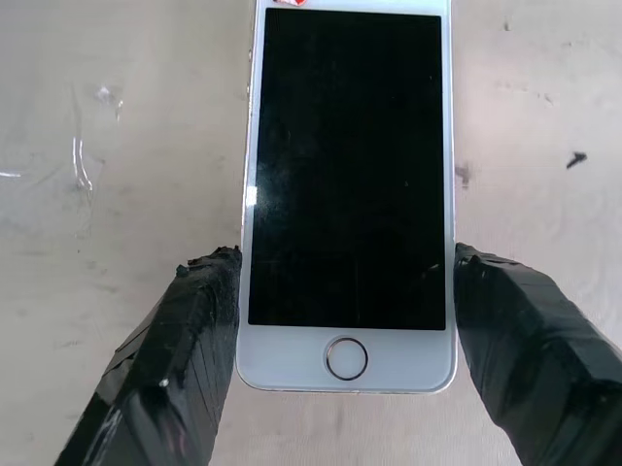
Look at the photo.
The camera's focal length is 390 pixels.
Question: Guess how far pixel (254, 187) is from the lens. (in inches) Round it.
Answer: Looks like 4 in.

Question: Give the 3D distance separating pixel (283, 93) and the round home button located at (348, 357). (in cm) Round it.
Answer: It comes to 7 cm.

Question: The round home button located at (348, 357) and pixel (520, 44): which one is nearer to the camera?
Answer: The round home button located at (348, 357) is closest.

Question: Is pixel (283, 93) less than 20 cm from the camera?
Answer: Yes

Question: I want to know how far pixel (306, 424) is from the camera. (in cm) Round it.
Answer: About 11 cm from the camera.

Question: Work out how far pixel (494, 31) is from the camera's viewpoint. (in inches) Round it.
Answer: I'd estimate 5 in.

